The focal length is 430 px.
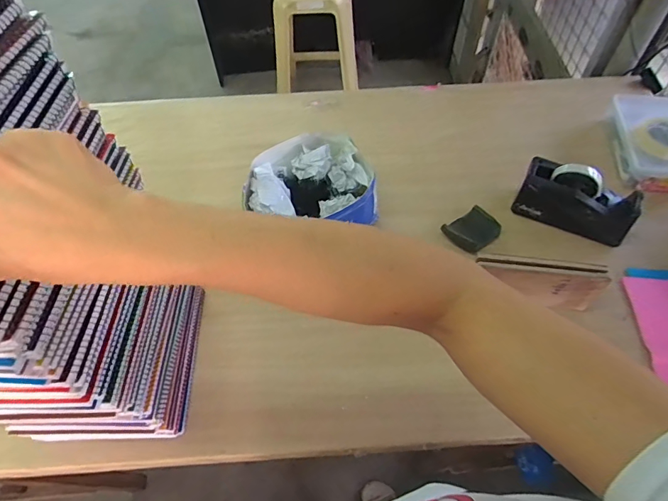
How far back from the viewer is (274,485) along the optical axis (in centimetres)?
147.9

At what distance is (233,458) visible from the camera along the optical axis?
0.656 metres

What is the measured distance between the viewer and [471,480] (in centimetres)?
123.7

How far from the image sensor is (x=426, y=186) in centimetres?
98.6

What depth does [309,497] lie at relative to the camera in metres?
1.463

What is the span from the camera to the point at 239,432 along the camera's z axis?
66.8 centimetres

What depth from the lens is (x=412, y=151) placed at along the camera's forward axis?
1054 mm

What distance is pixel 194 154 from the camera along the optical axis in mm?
1030

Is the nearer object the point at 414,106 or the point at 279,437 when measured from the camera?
the point at 279,437

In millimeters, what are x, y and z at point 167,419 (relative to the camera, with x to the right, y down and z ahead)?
(-233, 235, 598)

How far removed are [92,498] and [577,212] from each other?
1.741 m

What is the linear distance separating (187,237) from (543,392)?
0.709ft

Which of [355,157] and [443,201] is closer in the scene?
[355,157]

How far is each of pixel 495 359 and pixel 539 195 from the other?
66.9 centimetres

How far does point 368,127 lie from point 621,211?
59.8 cm

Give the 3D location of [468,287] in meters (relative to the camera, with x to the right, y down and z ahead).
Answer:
(0.089, 0.024, 0.283)

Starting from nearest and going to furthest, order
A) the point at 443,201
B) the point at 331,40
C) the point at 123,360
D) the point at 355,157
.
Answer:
the point at 123,360 → the point at 355,157 → the point at 443,201 → the point at 331,40

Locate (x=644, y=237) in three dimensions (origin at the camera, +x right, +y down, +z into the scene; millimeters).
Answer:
(661, -28, 910)

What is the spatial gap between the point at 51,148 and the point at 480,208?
78.5 centimetres

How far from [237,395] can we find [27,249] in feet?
1.747

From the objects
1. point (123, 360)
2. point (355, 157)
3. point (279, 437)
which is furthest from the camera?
point (355, 157)

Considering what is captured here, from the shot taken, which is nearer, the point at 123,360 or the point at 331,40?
the point at 123,360

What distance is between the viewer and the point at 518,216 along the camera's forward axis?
2.957 feet
